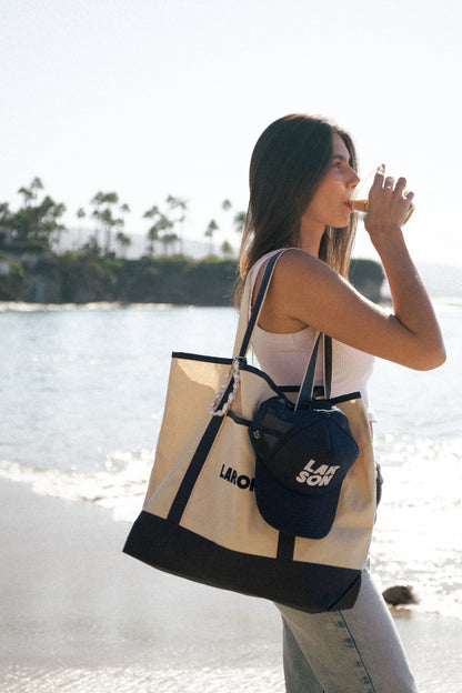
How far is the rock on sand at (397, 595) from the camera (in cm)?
401.6
